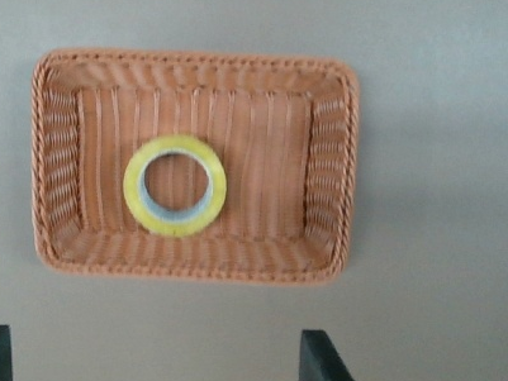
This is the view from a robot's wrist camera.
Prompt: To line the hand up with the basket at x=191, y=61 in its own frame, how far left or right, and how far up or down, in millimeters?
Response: Go 14mm right and 146mm up.

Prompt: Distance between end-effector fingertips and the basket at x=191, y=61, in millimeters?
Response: My estimate: 394mm.

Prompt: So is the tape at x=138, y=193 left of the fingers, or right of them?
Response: Easy: left.

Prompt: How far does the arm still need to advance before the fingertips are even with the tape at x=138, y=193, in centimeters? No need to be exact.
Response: 38cm along the approach axis.

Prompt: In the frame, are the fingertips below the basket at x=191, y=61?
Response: Yes.

